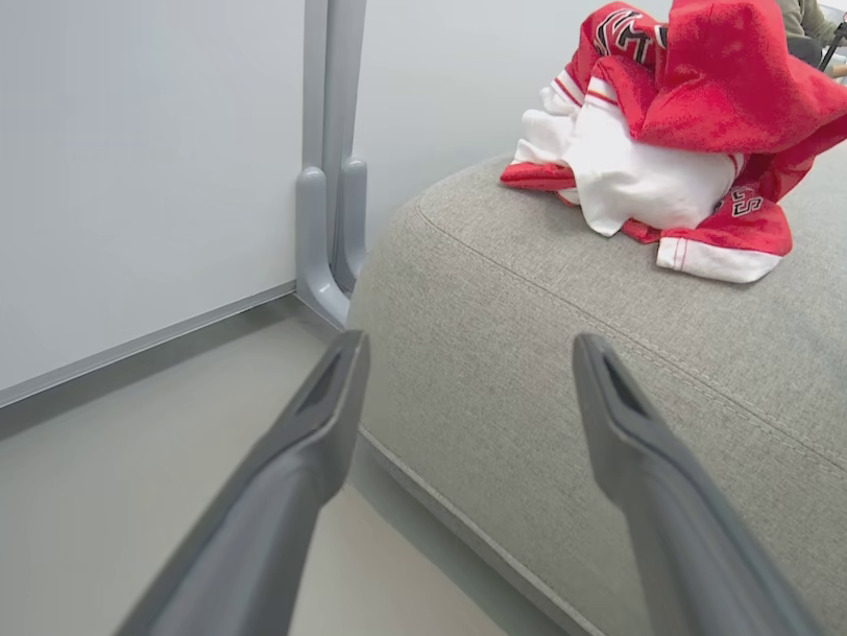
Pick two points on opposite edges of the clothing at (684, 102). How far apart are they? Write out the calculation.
Real size ≈ 18.7 cm
Endpoints: (579, 44), (806, 170)
Apparent size = √((806 − 579)² + (170 − 44)²) = 260 px
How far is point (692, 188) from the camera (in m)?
0.343
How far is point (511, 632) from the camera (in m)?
0.498
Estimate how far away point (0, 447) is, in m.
0.525
